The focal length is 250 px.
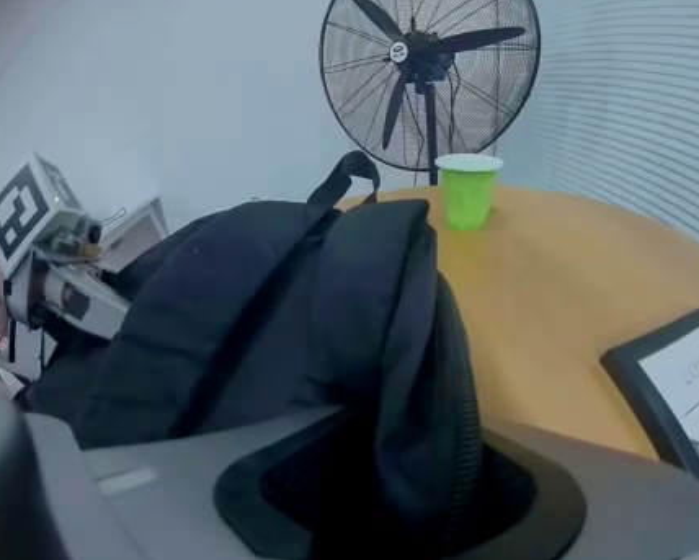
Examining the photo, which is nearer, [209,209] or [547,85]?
[547,85]

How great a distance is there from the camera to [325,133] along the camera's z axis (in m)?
1.104

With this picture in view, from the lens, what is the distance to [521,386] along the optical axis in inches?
4.50

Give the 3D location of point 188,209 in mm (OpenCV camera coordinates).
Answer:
(-967, -414, 1385)

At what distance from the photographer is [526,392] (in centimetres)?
11.0

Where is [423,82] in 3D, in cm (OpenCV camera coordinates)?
(21.0, -65.0, 66.0)

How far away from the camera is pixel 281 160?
1209 millimetres

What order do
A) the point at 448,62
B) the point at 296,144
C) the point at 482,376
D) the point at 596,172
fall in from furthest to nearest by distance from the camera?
1. the point at 296,144
2. the point at 448,62
3. the point at 596,172
4. the point at 482,376

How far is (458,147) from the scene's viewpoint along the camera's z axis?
28.45 inches

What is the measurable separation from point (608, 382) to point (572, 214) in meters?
0.264

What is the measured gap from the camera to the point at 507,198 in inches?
12.46

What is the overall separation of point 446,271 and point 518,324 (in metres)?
0.083

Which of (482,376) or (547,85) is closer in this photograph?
(482,376)

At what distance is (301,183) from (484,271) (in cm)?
124.2

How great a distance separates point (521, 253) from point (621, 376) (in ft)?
0.489

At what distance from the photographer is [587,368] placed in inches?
4.10

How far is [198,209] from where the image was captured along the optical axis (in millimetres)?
1384

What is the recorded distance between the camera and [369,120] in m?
0.818

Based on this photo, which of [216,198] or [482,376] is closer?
[482,376]

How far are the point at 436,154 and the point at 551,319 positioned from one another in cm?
86.0

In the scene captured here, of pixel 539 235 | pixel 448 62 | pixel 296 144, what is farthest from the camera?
pixel 296 144

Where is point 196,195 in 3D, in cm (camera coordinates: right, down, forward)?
(-88.6, -48.1, 133.4)
